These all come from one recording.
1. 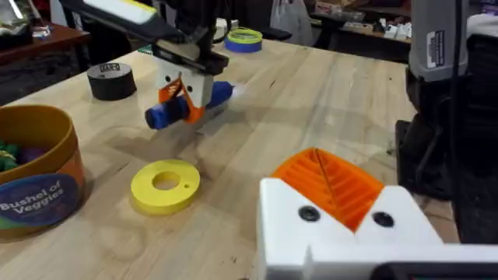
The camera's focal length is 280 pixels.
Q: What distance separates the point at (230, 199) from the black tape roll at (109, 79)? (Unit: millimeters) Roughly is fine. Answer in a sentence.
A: It's about 359mm.
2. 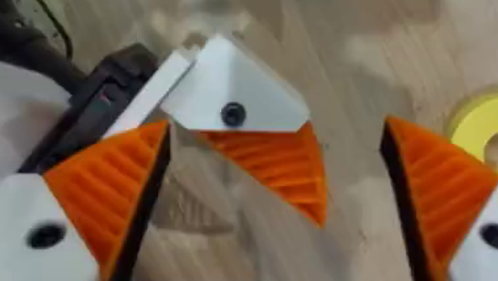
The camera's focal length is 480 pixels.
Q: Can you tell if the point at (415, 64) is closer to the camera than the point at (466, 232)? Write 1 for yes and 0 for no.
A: 0
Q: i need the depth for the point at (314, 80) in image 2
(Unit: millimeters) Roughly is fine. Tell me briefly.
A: Roughly 372mm.
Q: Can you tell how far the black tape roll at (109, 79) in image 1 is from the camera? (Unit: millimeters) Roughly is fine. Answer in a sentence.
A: The black tape roll at (109, 79) in image 1 sits about 550mm away.
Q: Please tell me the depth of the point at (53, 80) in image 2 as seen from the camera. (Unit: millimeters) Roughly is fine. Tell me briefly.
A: Approximately 207mm.
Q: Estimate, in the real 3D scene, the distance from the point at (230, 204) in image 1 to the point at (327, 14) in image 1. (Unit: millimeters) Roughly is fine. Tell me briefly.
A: Just about 1693mm.
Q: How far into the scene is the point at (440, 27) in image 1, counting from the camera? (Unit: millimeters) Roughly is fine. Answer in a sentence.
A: It's about 330mm away.
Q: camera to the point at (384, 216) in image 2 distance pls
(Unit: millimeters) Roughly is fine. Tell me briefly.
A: Estimated at 402mm.
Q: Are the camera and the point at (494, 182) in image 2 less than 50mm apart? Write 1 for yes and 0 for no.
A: 0
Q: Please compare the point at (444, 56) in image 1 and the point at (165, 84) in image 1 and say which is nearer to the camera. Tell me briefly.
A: Should be the point at (444, 56) in image 1.
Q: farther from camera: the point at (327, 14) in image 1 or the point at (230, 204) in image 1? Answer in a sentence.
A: The point at (327, 14) in image 1, it's more distant.
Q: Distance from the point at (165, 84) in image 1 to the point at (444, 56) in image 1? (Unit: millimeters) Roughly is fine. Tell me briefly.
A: 381mm
